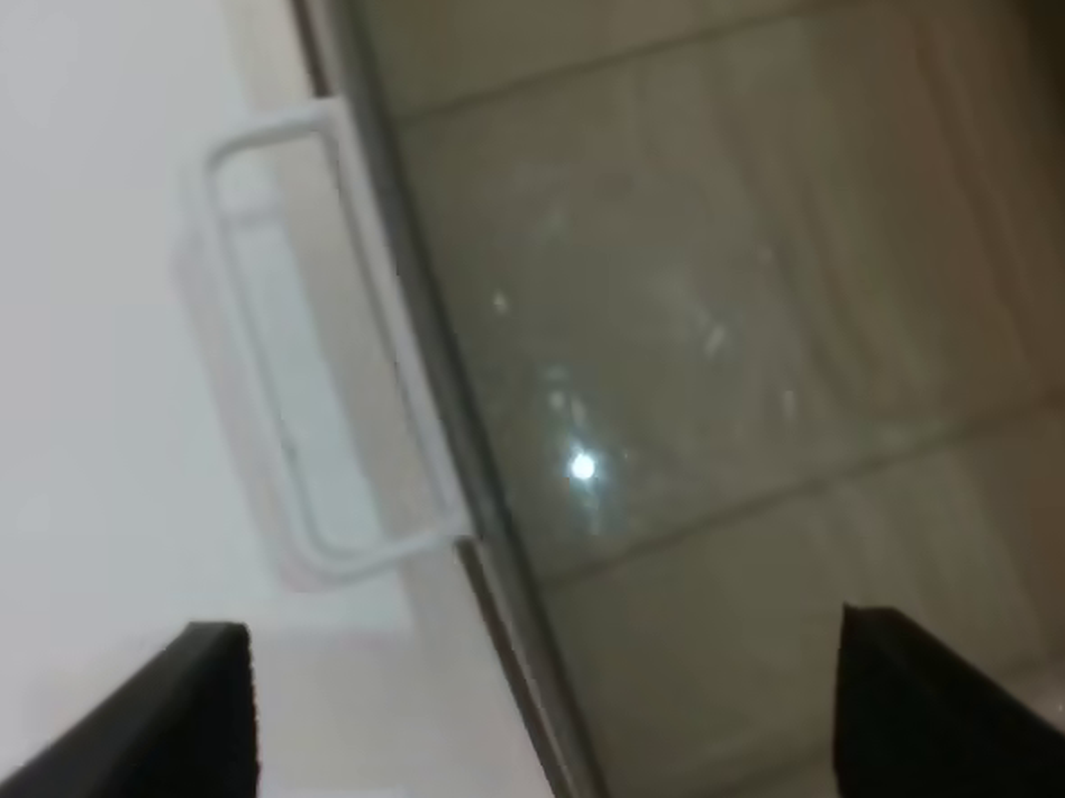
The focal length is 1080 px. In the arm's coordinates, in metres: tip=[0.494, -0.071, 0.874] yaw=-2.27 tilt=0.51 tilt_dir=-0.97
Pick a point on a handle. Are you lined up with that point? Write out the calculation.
Handle: pixel (399, 323)
Spot straight below the gripper: (435, 578)
Offset right in the image ≈ -0.010 m
Offset up in the image ≈ 0.065 m
Image right, in the arm's axes = (cos(yaw), sin(yaw)) = (cos(-2.27), sin(-2.27)) = (-0.644, -0.765)
Image up, in the arm's axes = (-sin(yaw), cos(yaw)) = (0.765, -0.644)
Move = offset right * image right + offset up * image up = -0.010 * (-0.644, -0.765) + 0.065 * (0.765, -0.644) = (0.056, -0.034) m
Goal = tip + move = (0.494, -0.071) + (0.056, -0.034) = (0.550, -0.105) m
Distance to move = sqrt(0.056^2 + (-0.034)^2) = 0.066 m
Lined up (within 0.02 m)? 0.066 >= 0.02, so no
